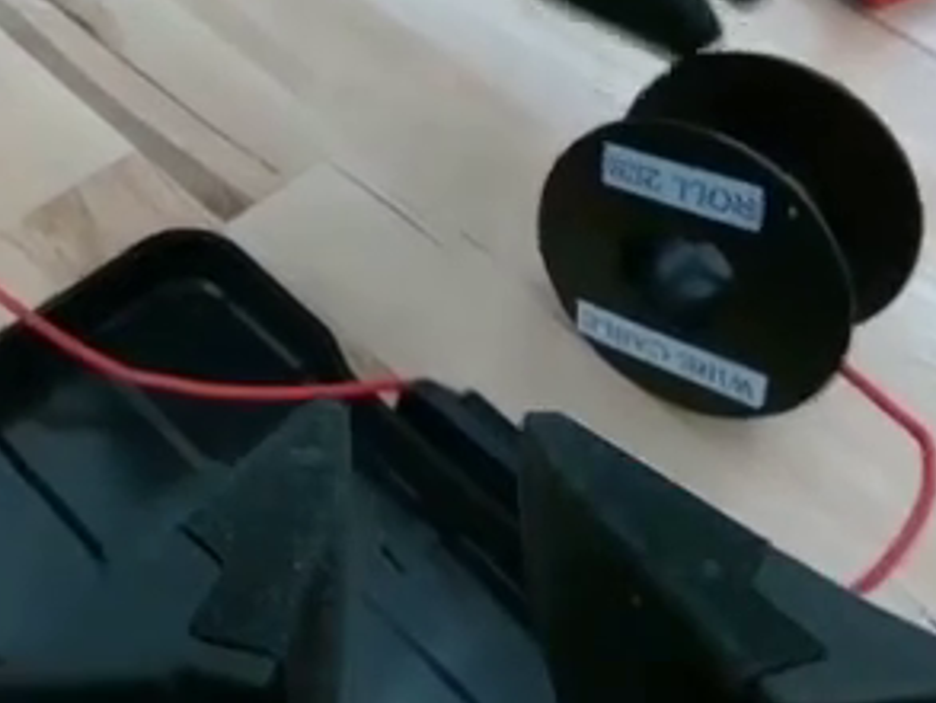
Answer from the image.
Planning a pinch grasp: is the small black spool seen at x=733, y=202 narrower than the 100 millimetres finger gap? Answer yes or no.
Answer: yes
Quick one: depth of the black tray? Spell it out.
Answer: one hundred ninety-four millimetres
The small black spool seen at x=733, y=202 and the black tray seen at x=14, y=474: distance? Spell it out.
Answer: one hundred forty-one millimetres
